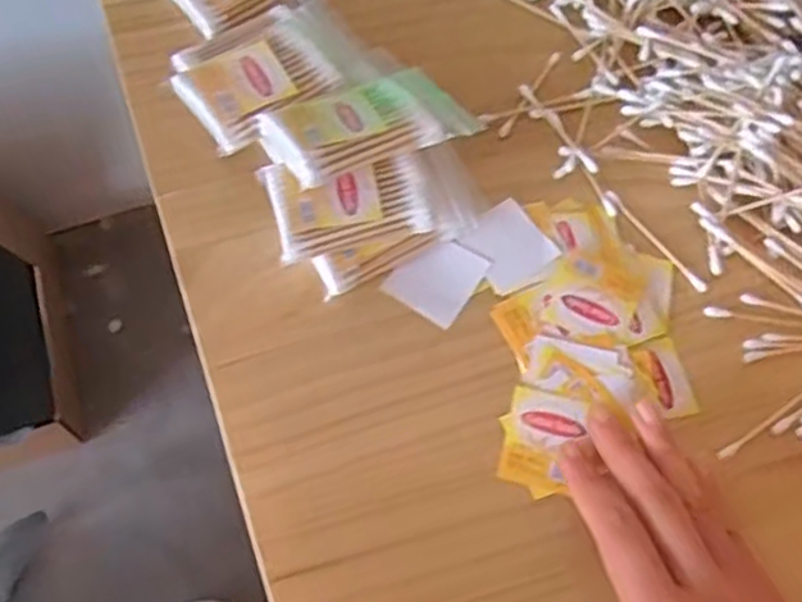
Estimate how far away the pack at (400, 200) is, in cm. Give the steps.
Opposite edges: (274, 214), (473, 180)
True span ≈ 9.7 cm
Span in pixels = sqrt((473 - 274)^2 + (214 - 180)^2) = 202 px
Focal length ≈ 790 px
Distance from the camera = focal length * true span / span in pixels = 790 * 9.7 / 202 = 37.9 cm
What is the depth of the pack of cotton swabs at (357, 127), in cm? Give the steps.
Opposite edges: (269, 158), (451, 97)
True span ≈ 9.4 cm
Span in pixels = sqrt((451 - 269)^2 + (158 - 97)^2) = 192 px
Distance from the camera = focal length * true span / span in pixels = 790 * 9.4 / 192 = 38.7 cm
